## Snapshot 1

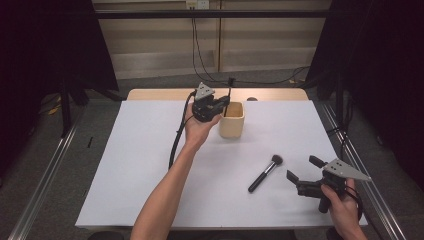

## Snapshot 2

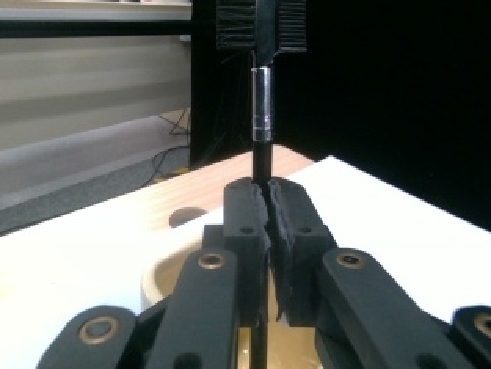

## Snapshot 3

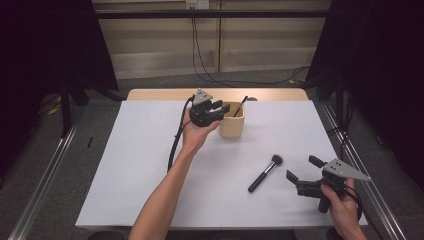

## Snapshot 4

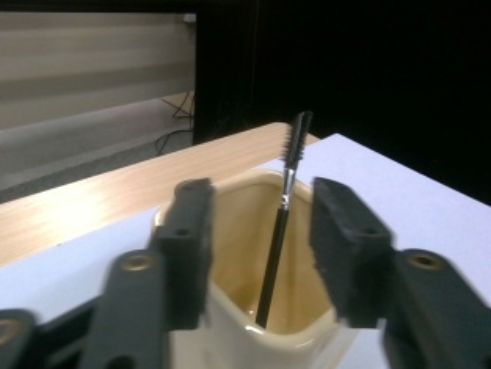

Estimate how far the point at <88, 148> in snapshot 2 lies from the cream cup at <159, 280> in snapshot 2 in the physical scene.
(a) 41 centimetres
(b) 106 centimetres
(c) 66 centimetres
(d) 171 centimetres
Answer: (d)
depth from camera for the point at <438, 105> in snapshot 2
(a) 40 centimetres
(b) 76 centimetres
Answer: (b)
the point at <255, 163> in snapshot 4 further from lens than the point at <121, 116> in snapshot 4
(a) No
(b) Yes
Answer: (a)
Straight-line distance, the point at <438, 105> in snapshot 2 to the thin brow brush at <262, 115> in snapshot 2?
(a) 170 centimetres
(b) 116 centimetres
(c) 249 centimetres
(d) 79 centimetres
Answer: (d)
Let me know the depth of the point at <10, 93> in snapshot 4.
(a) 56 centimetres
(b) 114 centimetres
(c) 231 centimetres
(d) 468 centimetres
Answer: (b)
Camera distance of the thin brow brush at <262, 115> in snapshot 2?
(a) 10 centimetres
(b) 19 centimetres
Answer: (a)
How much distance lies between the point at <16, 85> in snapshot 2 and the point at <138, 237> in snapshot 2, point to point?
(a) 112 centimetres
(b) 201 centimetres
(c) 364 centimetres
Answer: (a)
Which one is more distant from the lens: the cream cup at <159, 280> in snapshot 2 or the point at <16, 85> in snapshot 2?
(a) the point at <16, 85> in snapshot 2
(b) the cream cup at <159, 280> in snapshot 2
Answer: (a)
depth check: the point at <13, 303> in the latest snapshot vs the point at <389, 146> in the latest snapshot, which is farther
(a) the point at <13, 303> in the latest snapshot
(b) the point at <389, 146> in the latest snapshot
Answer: (b)
